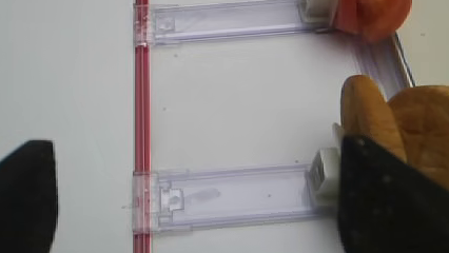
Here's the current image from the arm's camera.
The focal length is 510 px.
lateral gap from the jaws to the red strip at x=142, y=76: 3.7 cm left
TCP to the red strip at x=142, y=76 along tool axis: 25.2 cm
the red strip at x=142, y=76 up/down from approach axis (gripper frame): 8.6 cm down
